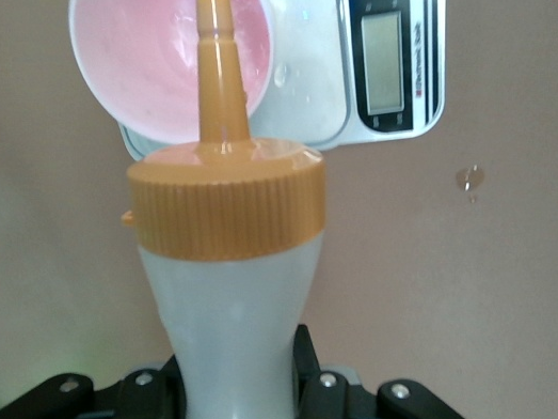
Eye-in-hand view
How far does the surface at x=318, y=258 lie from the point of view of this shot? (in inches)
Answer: 13.0 inches.
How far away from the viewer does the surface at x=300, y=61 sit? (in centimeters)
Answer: That's 22.8 centimeters.
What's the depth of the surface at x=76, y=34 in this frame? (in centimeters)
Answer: Looks like 15.2 centimeters.
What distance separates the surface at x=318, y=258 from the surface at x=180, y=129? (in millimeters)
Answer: Estimated: 189 millimeters.
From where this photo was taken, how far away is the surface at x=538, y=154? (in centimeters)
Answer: The surface at x=538, y=154 sits about 27.2 centimeters away.
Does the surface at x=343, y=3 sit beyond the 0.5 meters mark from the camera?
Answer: No
